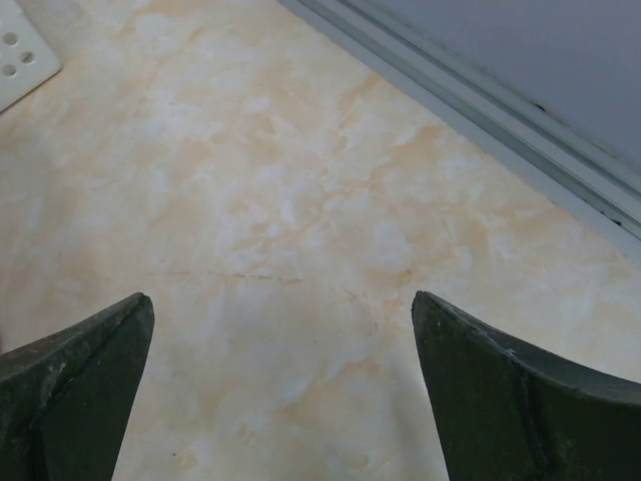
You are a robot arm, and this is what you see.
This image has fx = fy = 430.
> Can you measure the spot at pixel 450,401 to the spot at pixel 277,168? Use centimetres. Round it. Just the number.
16
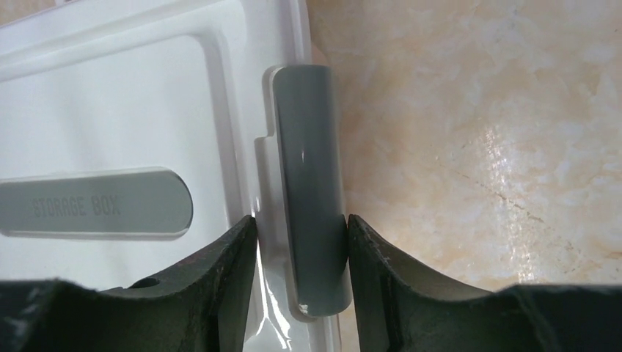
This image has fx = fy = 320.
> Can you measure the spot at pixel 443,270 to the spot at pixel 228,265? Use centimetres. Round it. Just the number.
23
